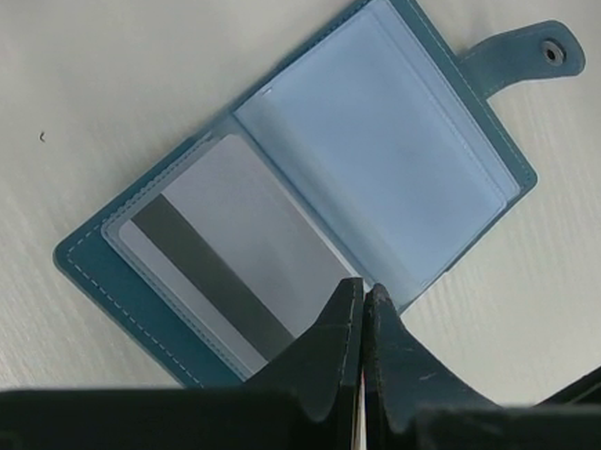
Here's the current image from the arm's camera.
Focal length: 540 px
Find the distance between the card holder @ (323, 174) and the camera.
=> About 195 mm
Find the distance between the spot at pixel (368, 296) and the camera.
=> About 132 mm
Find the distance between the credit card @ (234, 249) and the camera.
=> About 173 mm
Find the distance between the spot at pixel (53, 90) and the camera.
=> About 181 mm
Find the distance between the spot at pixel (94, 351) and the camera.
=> About 191 mm
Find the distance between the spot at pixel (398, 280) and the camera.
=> About 204 mm
